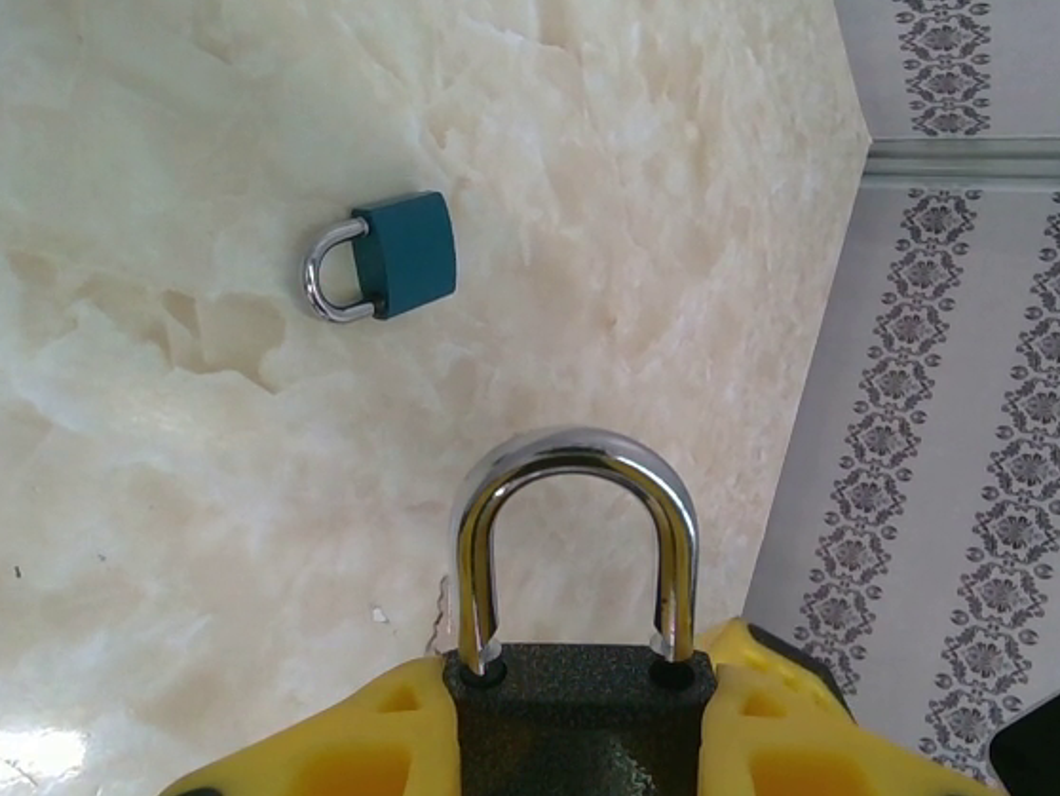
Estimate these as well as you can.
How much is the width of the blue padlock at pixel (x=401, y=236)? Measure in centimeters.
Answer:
It's about 4 cm across.
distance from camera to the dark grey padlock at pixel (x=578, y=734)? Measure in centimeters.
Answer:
Close to 8 cm.
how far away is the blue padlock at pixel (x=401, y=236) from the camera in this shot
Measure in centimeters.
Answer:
25 cm or so.
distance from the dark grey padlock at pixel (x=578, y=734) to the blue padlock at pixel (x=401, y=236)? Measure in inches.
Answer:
Around 8 in, point to point.
